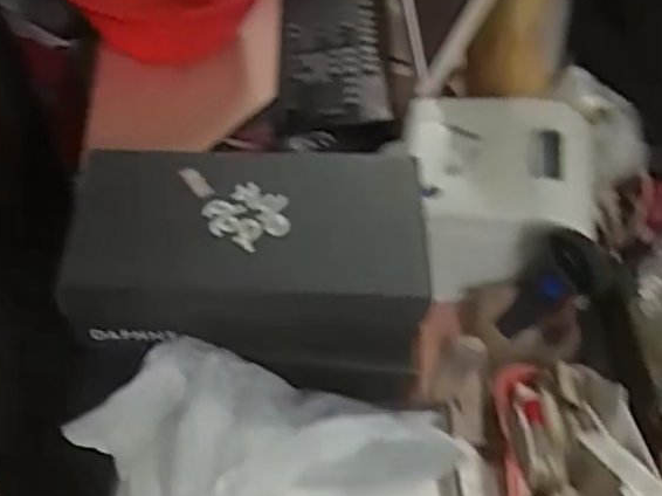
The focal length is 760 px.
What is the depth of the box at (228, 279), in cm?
68.8
